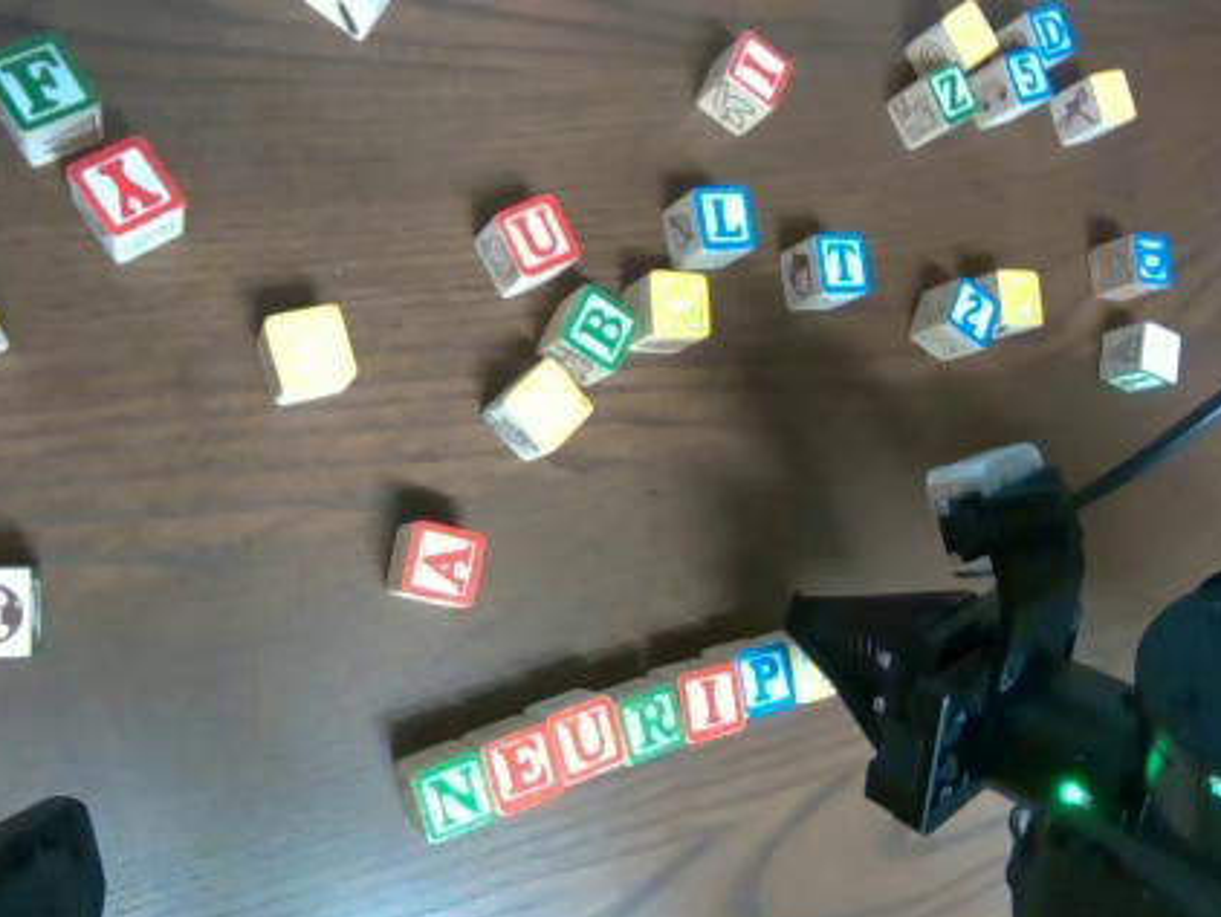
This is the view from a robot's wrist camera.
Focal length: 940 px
Which is the closer of the two, the blue-faced cube at (710, 229) or the yellow cube at (305, 348)?
=> the yellow cube
Not the length, the width: how wide is the blue-faced cube at (710, 229)? [inches]
=> 1.7 inches
will need to grip the yellow cube at (305, 348), how wide is it
[inches]
=> 1.3 inches
Distance, the yellow cube at (305, 348) to the blue-faced cube at (710, 229)? [inches]
=> 7.7 inches
